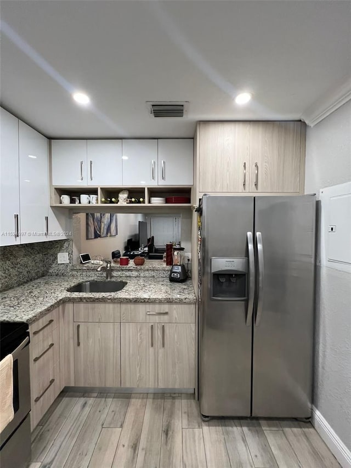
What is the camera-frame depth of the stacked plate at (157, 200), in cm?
251.8
